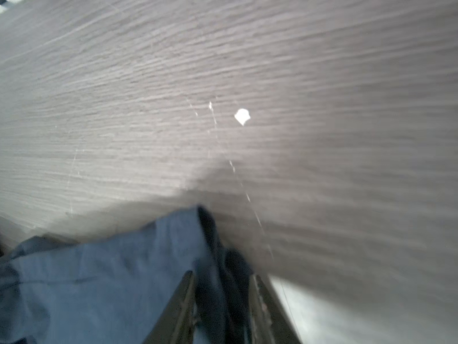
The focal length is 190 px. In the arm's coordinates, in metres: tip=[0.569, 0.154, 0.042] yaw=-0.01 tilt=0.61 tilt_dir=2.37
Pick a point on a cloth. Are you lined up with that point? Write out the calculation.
Cloth: at (88, 293)
Where the gripper would land if lowered straight down: (236, 273)
Error right in the image ≈ -0.121 m
Error up in the image ≈ -0.039 m
Image right, in the arm's axes = (cos(yaw), sin(yaw)) = (cos(-0.01), sin(-0.01)) = (1.000, -0.010)
Image up, in the arm's axes = (-sin(yaw), cos(yaw)) = (0.010, 1.000)
Move = error right × image right + error up × image up = -0.121 × (1.000, -0.010) + (-0.039) × (0.010, 1.000) = (-0.121, -0.038) m
New position = tip + move = (0.569, 0.154) + (-0.121, -0.038) = (0.448, 0.116) m
Length of the move = √((-0.121)² + (-0.038)²) = 0.127 m
Lined up (within 0.02 m)? 0.127 ≥ 0.02, so no
